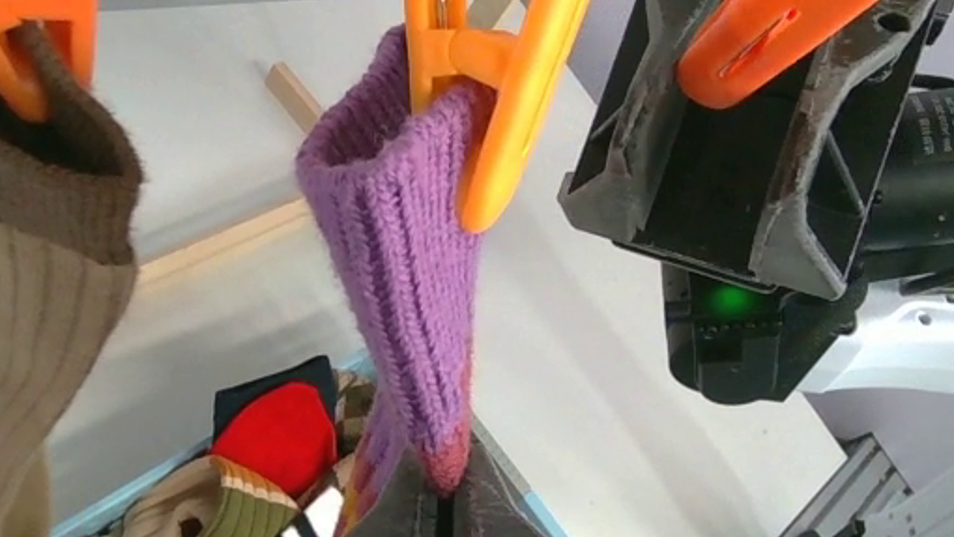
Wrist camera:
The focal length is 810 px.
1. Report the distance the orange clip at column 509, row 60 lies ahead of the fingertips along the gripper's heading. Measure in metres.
0.008 m
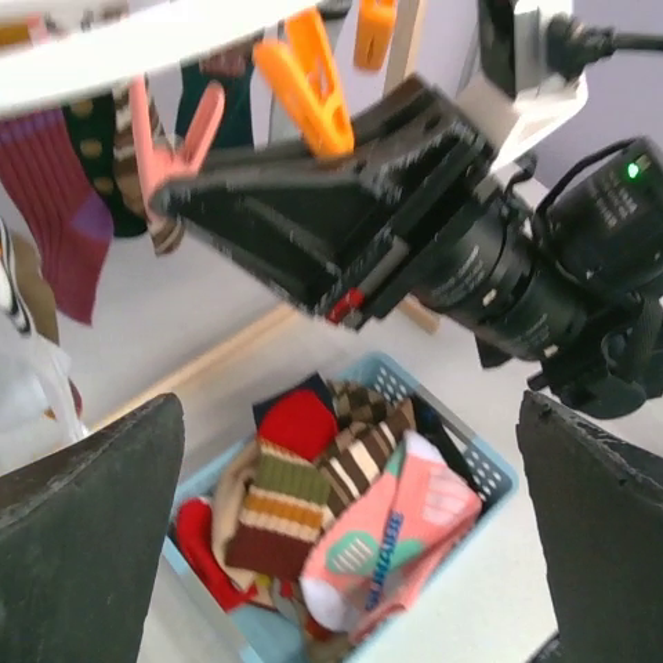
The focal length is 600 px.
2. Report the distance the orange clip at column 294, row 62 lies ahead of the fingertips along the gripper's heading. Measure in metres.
0.117 m
